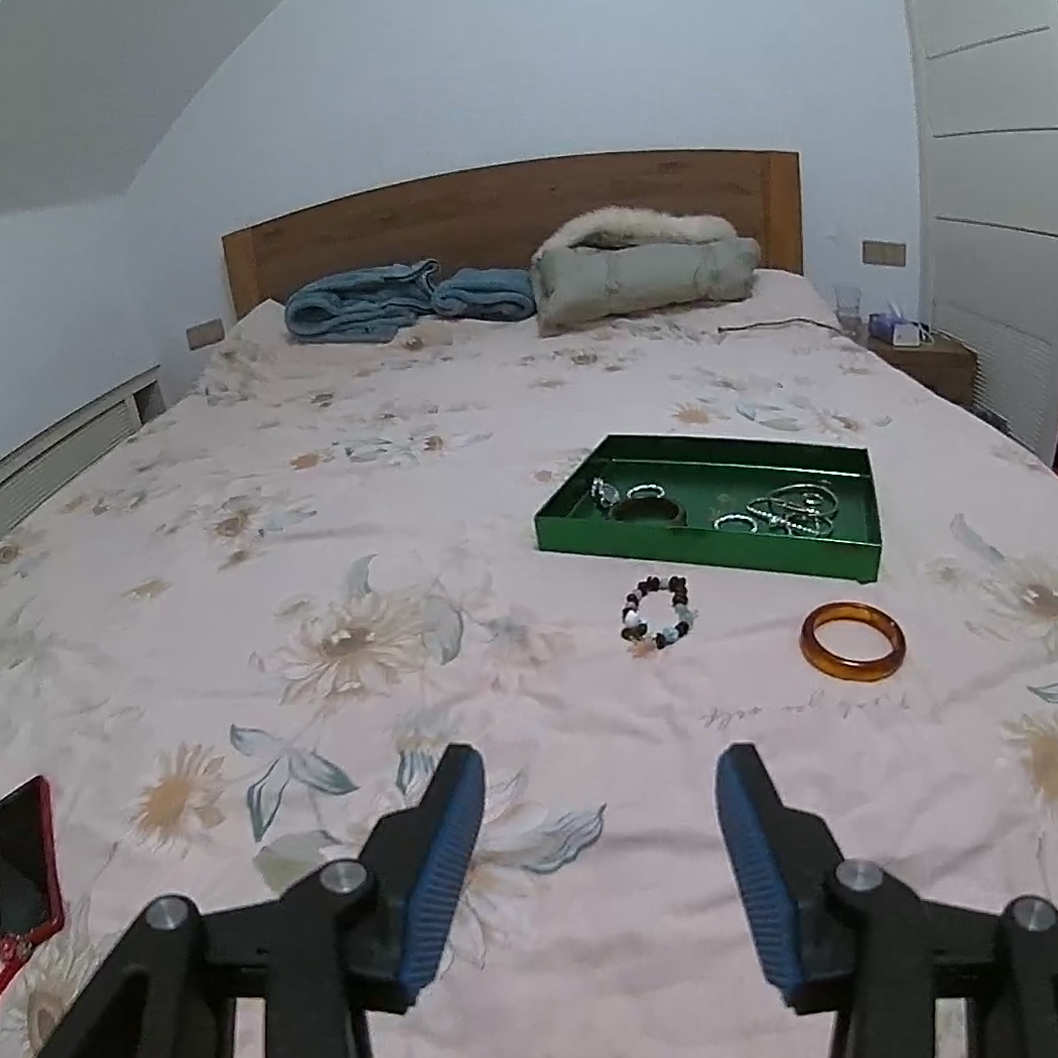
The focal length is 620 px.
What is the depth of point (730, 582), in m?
0.49
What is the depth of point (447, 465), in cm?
74.4
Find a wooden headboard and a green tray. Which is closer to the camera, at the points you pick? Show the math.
Wooden headboard: pixel (495, 213), depth ≈ 158.7 cm
Green tray: pixel (712, 477), depth ≈ 65.8 cm
Comparison: 65.8 < 158.7
Closer to the camera: green tray
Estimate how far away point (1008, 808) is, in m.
0.28
